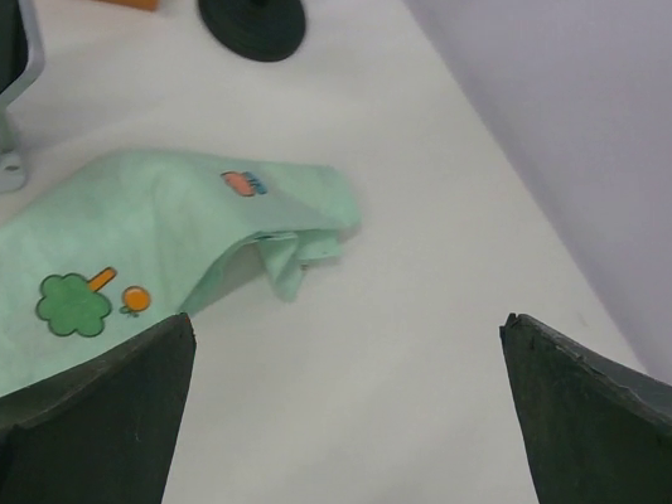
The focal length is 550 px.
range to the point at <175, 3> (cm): 53
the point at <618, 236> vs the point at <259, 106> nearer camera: point at <259, 106>
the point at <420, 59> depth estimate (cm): 64
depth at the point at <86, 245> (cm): 42
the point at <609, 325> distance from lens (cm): 64
